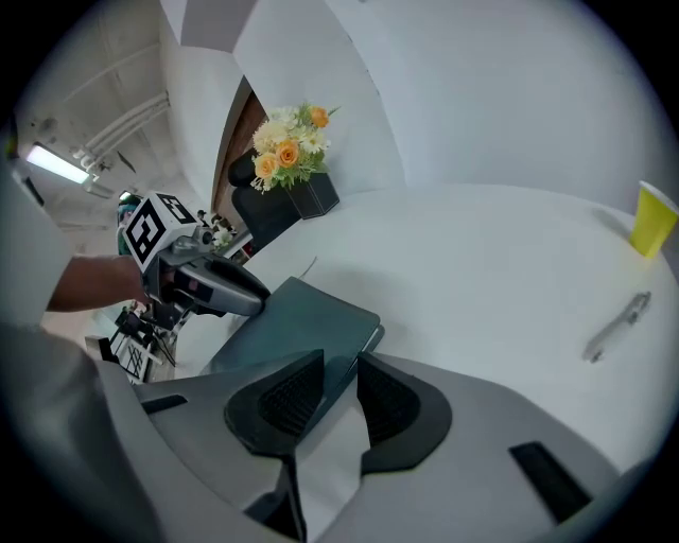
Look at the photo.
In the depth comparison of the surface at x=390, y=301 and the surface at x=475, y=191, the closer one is the surface at x=390, y=301.
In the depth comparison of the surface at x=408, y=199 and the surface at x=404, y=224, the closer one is the surface at x=404, y=224.
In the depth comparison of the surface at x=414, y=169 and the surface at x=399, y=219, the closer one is the surface at x=399, y=219.
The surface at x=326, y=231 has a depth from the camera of 32 centimeters.
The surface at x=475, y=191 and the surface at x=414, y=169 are 14 centimeters apart.
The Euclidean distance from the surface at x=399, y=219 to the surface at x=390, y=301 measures 16 centimeters.
